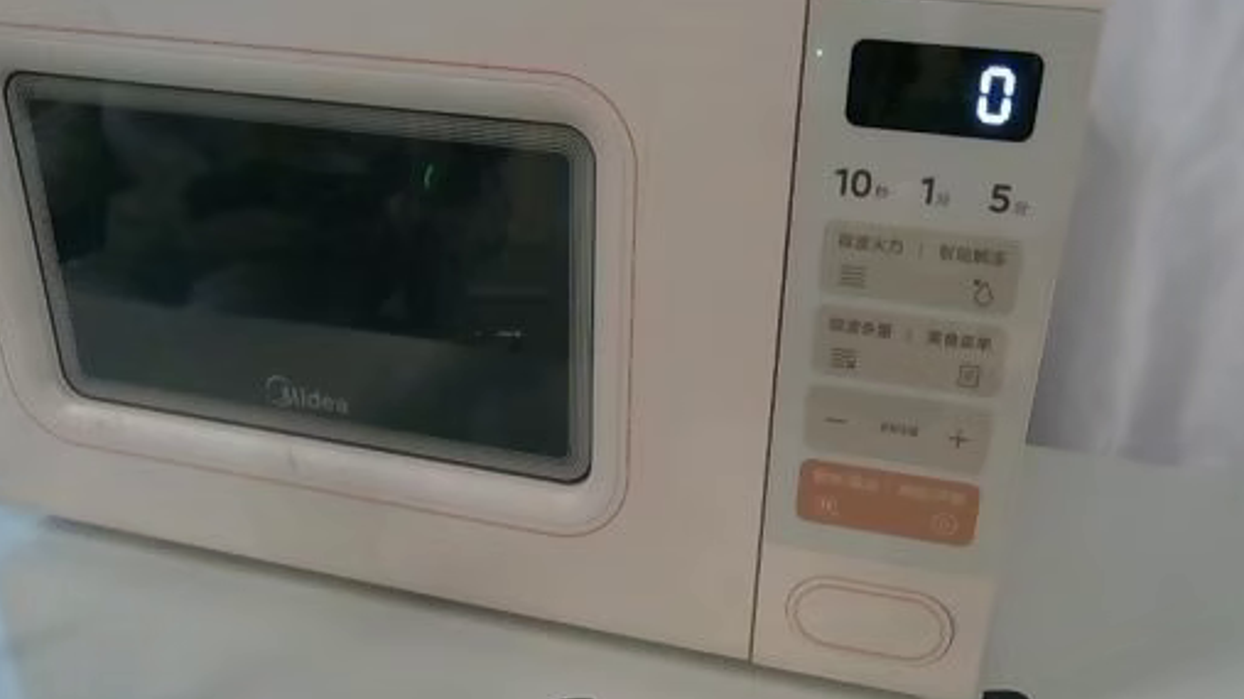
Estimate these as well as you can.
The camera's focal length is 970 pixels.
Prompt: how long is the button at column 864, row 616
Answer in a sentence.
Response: The overall length of the button at column 864, row 616 works out to 5.8 cm.

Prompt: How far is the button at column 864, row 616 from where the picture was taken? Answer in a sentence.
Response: The photo places the button at column 864, row 616 at a depth of 33.5 cm.

